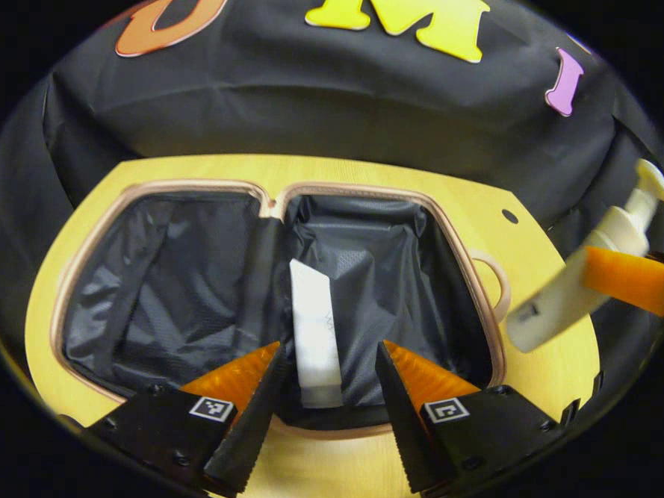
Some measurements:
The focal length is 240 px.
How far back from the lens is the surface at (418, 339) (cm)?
Around 23.1 cm
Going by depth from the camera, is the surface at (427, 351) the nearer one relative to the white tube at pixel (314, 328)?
No
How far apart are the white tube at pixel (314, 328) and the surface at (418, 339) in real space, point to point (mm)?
Around 122 mm
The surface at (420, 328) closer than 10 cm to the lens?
No
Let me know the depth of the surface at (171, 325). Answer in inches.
Around 6.6 in
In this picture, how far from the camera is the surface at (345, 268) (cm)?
Around 27.1 cm
